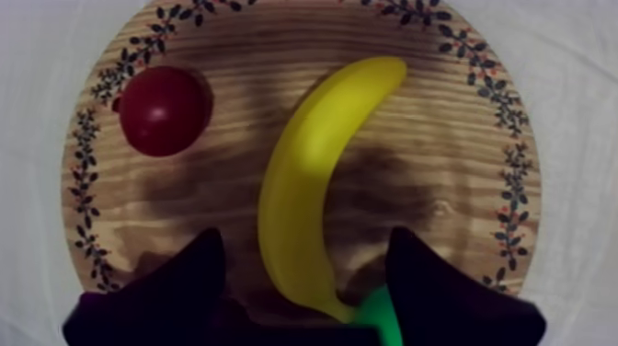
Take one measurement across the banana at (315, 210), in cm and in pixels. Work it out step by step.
Real span ≈ 12.5 cm
Endpoints: (295, 303), (348, 65)
Apparent span = √((348 − 295)² + (303 − 65)²) = 244 px
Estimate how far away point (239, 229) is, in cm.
20.1
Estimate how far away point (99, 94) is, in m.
0.19
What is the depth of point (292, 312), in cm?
20.7
